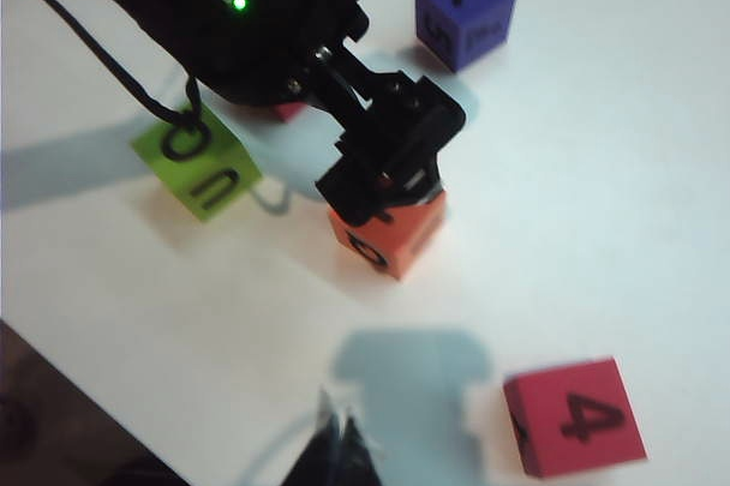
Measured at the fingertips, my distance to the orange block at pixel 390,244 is 21.2 cm.
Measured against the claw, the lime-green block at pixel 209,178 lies left.
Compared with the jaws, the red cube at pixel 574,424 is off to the right.
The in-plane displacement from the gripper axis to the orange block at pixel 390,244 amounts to 0.5 cm right and 9.1 cm down.
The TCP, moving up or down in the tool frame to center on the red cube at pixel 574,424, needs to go 14.3 cm down.
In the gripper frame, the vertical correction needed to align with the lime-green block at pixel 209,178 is 7.6 cm down.
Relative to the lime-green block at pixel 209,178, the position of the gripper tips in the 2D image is lower.
